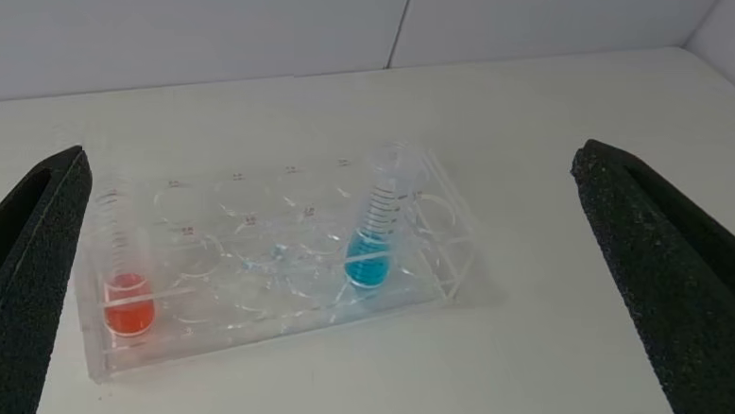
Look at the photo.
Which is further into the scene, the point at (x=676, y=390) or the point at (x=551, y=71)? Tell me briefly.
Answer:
It's the point at (x=551, y=71).
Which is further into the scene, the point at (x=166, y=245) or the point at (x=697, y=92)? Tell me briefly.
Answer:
It's the point at (x=697, y=92).
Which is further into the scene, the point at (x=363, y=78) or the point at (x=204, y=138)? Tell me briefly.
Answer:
It's the point at (x=363, y=78).
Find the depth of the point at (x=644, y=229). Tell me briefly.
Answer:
4.0 inches from the camera.
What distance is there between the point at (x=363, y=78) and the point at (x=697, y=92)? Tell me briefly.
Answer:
Roughly 15.3 inches.
